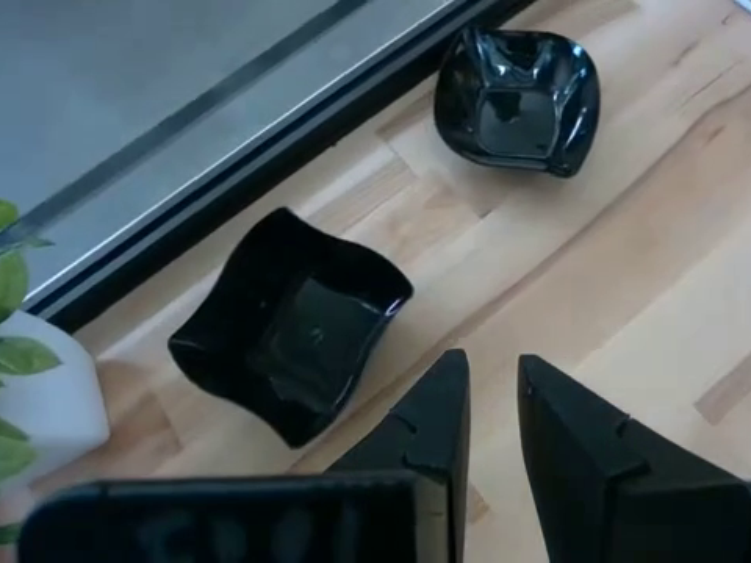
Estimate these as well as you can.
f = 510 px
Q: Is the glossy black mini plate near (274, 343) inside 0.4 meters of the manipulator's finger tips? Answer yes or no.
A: yes
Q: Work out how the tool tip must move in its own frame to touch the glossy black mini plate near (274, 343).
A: 0.098 meters left, 0.058 meters down, 0.131 meters forward
